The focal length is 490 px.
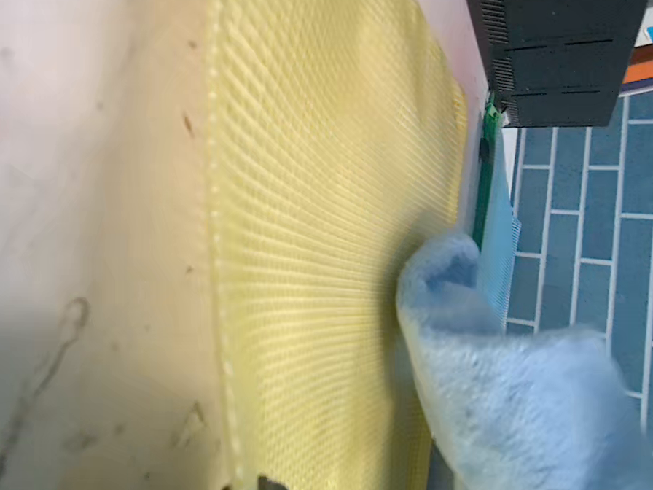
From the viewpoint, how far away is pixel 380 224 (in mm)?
180

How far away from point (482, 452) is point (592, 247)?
62.9 centimetres

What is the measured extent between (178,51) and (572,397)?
18.0 cm

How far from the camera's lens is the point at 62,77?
5.8cm

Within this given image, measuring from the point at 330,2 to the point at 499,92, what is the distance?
344 mm

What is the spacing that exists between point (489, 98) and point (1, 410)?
424 mm

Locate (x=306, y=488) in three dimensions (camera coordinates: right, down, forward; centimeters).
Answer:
(-0.7, 6.2, 13.9)

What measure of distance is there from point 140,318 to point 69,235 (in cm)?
1.9

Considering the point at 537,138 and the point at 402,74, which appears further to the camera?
the point at 537,138

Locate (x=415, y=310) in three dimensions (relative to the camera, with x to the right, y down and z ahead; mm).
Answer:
(31, 23, 192)

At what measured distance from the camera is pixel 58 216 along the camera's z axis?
0.060 m

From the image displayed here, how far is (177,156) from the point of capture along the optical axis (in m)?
0.079

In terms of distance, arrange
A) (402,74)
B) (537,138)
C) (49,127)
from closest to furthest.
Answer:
(49,127), (402,74), (537,138)

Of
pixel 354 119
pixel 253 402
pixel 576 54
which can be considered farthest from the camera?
pixel 576 54

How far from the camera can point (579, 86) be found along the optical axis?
399mm

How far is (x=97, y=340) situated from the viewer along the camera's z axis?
69 mm

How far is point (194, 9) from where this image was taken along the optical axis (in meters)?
0.076

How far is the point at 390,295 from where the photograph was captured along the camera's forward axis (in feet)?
0.658

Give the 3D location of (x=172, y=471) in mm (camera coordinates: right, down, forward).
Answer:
(-29, 39, 90)

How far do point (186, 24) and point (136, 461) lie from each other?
0.068m

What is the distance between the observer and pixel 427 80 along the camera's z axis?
227 mm

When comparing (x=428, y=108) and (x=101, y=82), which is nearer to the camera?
(x=101, y=82)

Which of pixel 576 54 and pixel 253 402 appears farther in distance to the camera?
pixel 576 54
